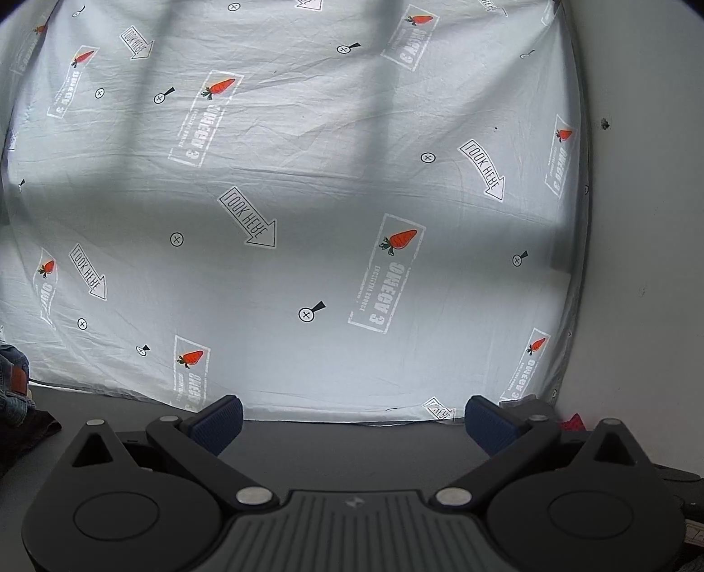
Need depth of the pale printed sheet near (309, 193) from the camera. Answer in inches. 25.0 inches.
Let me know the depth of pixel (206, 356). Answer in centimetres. 65.1 centimetres from the camera.
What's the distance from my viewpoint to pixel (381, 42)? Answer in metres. Pixel (381, 42) sits about 0.613 metres away.
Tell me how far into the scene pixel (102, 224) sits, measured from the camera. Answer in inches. Estimated at 23.0 inches.
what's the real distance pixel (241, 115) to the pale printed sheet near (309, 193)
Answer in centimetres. I'd say 22.6 centimetres.
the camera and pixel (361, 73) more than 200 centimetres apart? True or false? false
